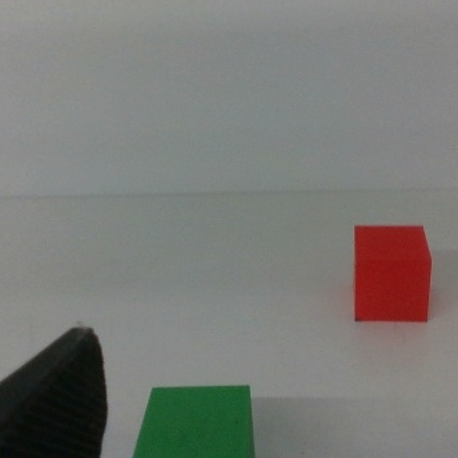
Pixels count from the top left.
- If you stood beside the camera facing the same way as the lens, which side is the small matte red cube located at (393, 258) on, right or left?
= right
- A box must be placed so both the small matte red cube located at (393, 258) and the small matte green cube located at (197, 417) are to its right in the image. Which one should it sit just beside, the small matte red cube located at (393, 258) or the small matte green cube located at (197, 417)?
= the small matte green cube
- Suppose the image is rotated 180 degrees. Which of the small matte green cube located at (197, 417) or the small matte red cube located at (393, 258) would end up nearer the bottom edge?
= the small matte red cube
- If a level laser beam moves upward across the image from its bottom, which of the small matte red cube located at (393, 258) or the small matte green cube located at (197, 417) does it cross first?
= the small matte green cube
